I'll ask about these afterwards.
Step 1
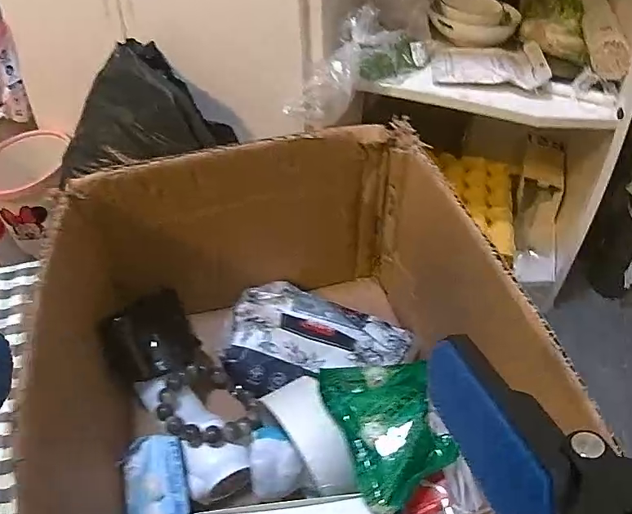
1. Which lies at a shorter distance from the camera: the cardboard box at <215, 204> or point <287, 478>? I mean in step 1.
point <287, 478>
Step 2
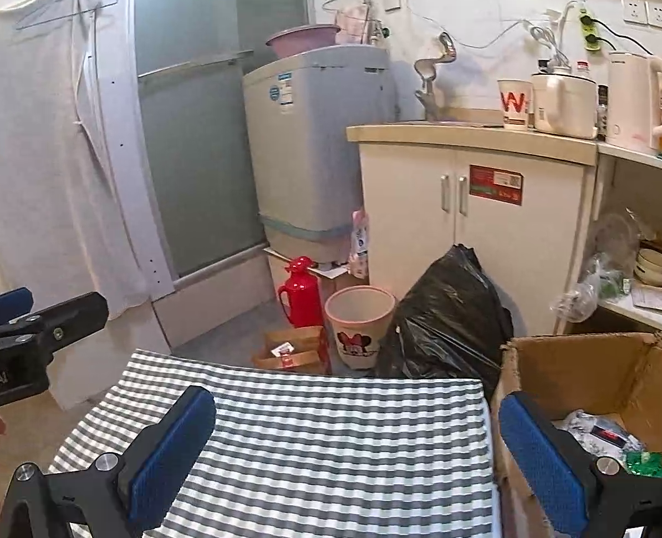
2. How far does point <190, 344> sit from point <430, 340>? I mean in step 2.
109.1cm
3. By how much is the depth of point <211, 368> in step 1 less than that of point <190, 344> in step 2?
109.9cm
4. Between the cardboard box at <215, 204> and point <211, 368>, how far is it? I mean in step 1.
11.5cm
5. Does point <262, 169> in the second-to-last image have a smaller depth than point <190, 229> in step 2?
yep
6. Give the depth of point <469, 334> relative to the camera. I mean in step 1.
27.9cm
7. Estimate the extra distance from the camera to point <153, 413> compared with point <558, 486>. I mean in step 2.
36.3cm
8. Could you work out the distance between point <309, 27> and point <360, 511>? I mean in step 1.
62.8cm
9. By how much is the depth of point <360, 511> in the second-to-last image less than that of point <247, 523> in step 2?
5.1cm
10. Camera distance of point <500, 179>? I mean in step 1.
97.7cm
